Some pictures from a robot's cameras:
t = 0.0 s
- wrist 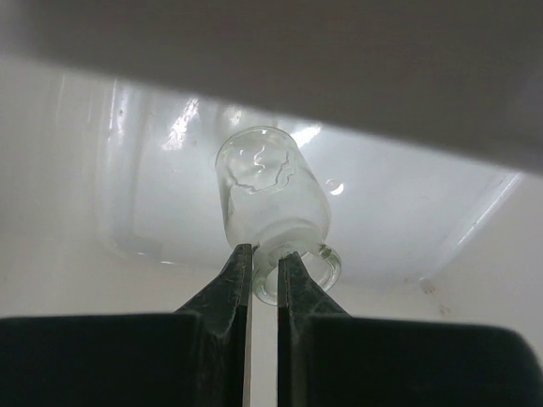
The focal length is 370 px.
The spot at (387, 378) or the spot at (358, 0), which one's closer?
the spot at (387, 378)
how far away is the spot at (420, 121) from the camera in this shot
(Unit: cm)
22.7 centimeters
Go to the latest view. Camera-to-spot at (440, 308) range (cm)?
31.5 centimeters
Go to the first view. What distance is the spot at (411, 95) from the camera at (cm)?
21.6 centimeters
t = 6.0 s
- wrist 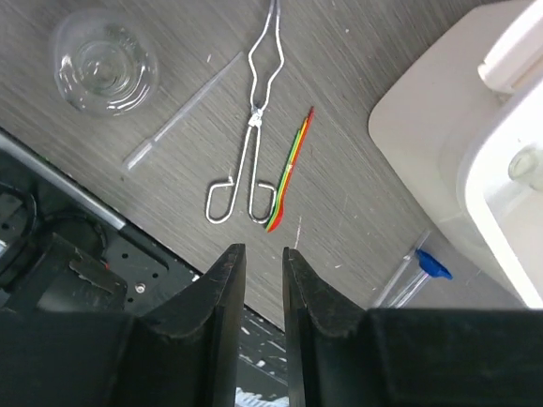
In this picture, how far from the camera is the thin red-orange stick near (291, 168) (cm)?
39.7 centimeters
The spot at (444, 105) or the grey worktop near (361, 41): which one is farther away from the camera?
the grey worktop near (361, 41)
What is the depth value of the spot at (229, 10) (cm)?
32.3 centimeters
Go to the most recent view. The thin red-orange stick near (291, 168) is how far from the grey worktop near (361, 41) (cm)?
14.4 centimeters
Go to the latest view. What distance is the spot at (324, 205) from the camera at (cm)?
43.4 centimeters
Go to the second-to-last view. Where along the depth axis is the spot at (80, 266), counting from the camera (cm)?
21.9 centimeters
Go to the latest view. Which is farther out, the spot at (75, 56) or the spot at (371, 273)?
the spot at (371, 273)
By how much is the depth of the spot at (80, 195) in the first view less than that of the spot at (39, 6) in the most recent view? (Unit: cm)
6.2 centimeters
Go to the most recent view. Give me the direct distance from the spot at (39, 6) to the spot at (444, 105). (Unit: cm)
33.1 centimeters
